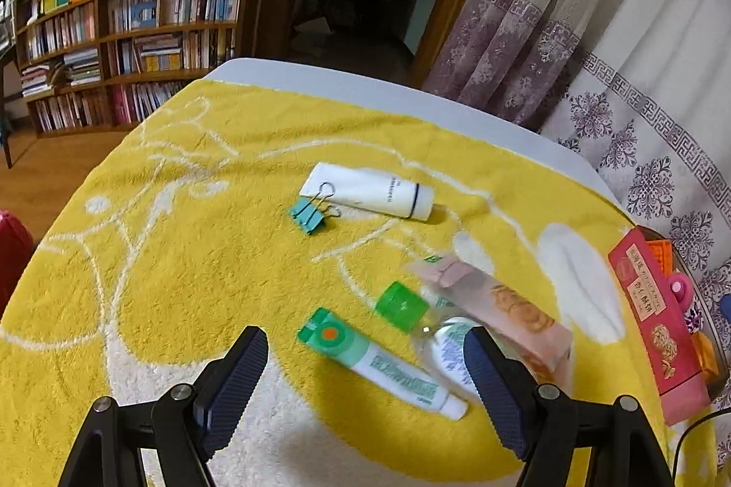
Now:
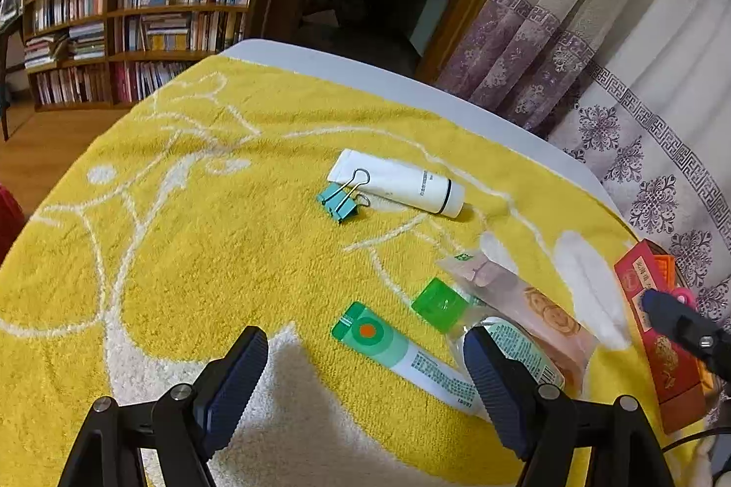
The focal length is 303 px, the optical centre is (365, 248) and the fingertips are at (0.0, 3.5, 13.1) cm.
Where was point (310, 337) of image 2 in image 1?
[279, 341]
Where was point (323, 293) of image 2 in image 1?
[291, 300]
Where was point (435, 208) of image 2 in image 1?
[405, 213]
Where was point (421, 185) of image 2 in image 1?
[389, 192]
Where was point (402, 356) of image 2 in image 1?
[361, 356]
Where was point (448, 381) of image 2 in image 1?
[408, 379]
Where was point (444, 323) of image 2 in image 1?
[405, 324]
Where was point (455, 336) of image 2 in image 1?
[418, 337]
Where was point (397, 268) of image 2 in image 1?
[363, 274]
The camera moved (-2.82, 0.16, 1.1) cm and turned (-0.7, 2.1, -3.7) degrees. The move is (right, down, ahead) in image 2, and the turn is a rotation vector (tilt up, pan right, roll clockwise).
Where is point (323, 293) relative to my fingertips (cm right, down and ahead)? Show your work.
Same point in image 1: (291, 300)
Lens distortion: small
Without the rotation = (291, 300) rotated by (0.7, -2.1, 3.7) degrees = (276, 291)
Parallax in x = 276 − 323 = -47 px
Pixels from centre = 276 − 365 = -89 px
Depth = (focal length × move right − pixels from centre × move ahead) ÷ parallax = (303 × (-2.82) − (-89) × 1.1) ÷ (-47) = (-854.46 − (-97.9)) ÷ (-47) = -756.56 ÷ (-47) = 16.1 cm
Right of the camera = (x − centre x) × depth ÷ focal length = (323 − 365) × 16.1 ÷ 303 = -2.2 cm
Down from the camera = (y − centre y) × depth ÷ focal length = (293 − 248) × 16.1 ÷ 303 = 2.4 cm
Offset = (right, down, depth) − fingertips = (-2.2, 2.4, 16.1) − (0.0, 3.5, 13.1) = (-2.2, -1.1, 3.0) cm
Between the fingers? no
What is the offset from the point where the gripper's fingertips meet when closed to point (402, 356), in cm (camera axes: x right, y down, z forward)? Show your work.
Same point in image 1: (361, 356)
Lens distortion: small
Without the rotation = (361, 356) rotated by (0.7, -2.1, 3.7) degrees = (343, 351)
Parallax in x = 343 − 402 = -59 px
Pixels from centre = 343 − 365 = -22 px
Depth = (focal length × move right − pixels from centre × move ahead) ÷ parallax = (303 × (-2.82) − (-22) × 1.1) ÷ (-59) = (-854.46 − (-24.2)) ÷ (-59) = -830.26 ÷ (-59) = 14.1 cm
Right of the camera ≈ 1.8 cm
Down from the camera ≈ 5.3 cm
Offset = (right, down, depth) − fingertips = (1.8, 5.3, 14.1) − (0.0, 3.5, 13.1) = (1.8, 1.8, 1.0) cm
Between the fingers? no
